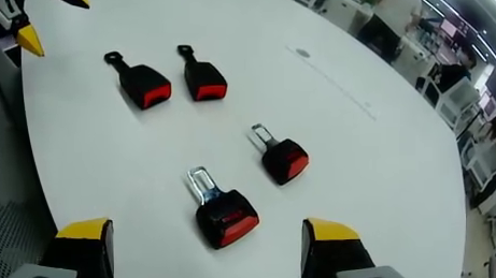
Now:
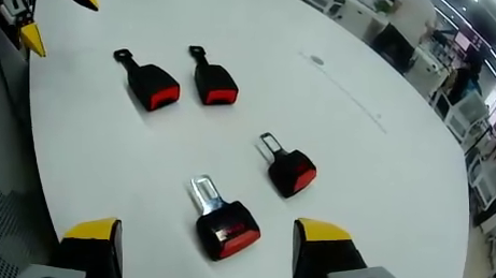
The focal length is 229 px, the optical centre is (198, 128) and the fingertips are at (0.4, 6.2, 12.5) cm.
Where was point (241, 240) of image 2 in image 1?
[241, 227]
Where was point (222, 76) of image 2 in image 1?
[211, 72]
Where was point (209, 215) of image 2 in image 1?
[207, 205]
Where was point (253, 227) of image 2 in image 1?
[251, 213]
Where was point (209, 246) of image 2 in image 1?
[209, 235]
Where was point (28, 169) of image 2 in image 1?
[26, 174]
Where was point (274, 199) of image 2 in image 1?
[269, 186]
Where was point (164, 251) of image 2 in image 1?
[165, 243]
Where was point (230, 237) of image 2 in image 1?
[229, 224]
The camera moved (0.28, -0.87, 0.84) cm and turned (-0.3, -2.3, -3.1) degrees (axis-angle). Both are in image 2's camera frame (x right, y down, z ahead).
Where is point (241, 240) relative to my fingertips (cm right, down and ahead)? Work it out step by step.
In image 1: (241, 227)
Lens distortion: too large to triangulate
Depth by eye: about 19.2 cm
Right of the camera: about 4.0 cm
Down from the camera: about 10.5 cm
From the fingertips = (right, down, depth) - fingertips = (4.0, 10.5, 19.2) - (0.4, 6.2, 12.5) = (3.6, 4.3, 6.7) cm
Is that point where the fingertips would close? no
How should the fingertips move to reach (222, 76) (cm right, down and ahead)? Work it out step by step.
In image 1: (211, 72)
Lens distortion: small
Without the rotation = (211, 72) rotated by (0.3, 2.3, 3.1) degrees = (223, 72)
Disparity in y = 72 - 76 = -4 px, too small to triangulate
Depth by eye: about 34.1 cm
Right of the camera: about 3.6 cm
Down from the camera: about -7.9 cm
From the fingertips = (right, down, depth) - fingertips = (3.6, -7.9, 34.1) - (0.4, 6.2, 12.5) = (3.2, -14.1, 21.6) cm
Is that point where the fingertips would close? no
